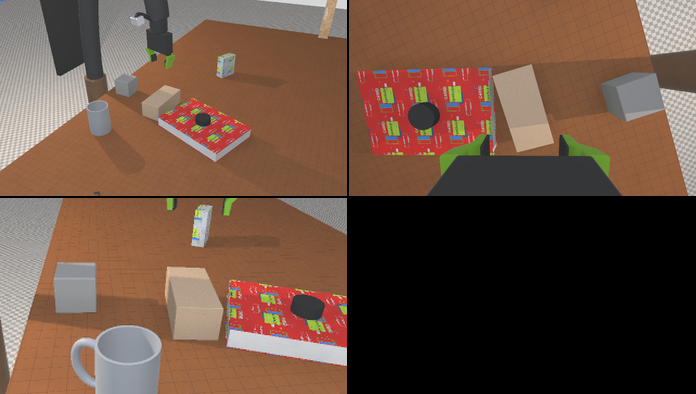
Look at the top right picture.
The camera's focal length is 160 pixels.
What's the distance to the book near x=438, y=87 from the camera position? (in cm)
29.6 cm or so.
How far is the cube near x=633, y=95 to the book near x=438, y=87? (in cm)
approx 33.2 cm
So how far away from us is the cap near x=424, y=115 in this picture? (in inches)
The cap near x=424, y=115 sits about 11.3 in away.
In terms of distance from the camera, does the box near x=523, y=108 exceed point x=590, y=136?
nope
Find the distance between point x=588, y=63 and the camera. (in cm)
Around 30.7 cm.
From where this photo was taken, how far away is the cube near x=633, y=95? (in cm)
Looks like 25.3 cm.
